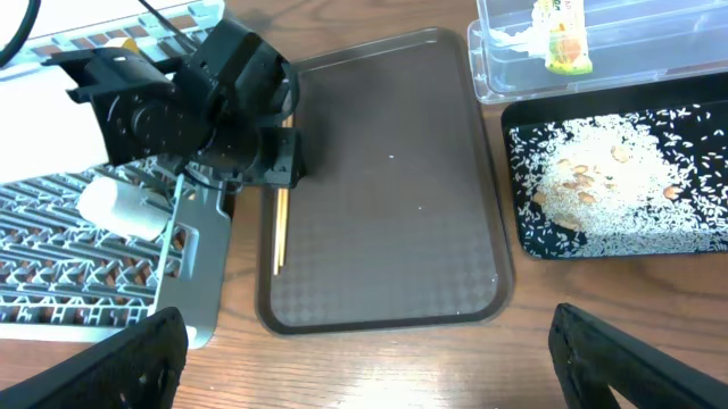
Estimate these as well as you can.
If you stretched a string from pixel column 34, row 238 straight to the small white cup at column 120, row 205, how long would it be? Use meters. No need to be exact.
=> Roughly 0.26m.
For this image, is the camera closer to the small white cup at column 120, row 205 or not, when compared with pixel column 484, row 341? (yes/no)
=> No.
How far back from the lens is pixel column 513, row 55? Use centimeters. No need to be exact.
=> Roughly 46cm.
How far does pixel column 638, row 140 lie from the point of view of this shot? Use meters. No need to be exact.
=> Roughly 0.41m.
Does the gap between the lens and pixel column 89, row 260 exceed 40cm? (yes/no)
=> Yes.
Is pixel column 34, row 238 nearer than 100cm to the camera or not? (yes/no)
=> Yes.
